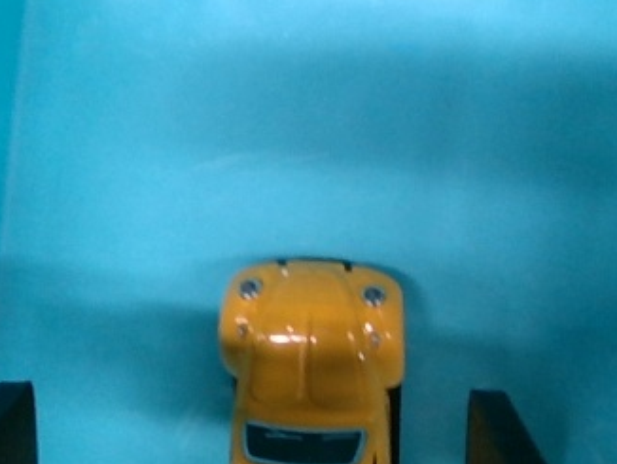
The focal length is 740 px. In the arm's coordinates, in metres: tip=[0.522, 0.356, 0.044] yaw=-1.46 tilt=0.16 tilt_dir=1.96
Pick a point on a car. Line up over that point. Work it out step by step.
Car: at (309, 451)
Spot straight below the gripper: (270, 390)
Offset right in the picture ~ 0.011 m
Offset up in the picture ~ -0.013 m
Picture right, in the arm's axes = (cos(yaw), sin(yaw)) = (cos(-1.46), sin(-1.46)) = (0.111, -0.994)
Picture up, in the arm's axes = (-sin(yaw), cos(yaw)) = (0.994, 0.111)
Move = offset right * picture right + offset up * picture up = 0.011 * (0.111, -0.994) + (-0.013) * (0.994, 0.111) = (-0.012, -0.012) m
Goal = tip + move = (0.522, 0.356) + (-0.012, -0.012) = (0.510, 0.344) m
Distance to move = sqrt((-0.012)**2 + (-0.012)**2) = 0.017 m
Lined up already (within 0.02 m)? 0.017 < 0.02, so yes
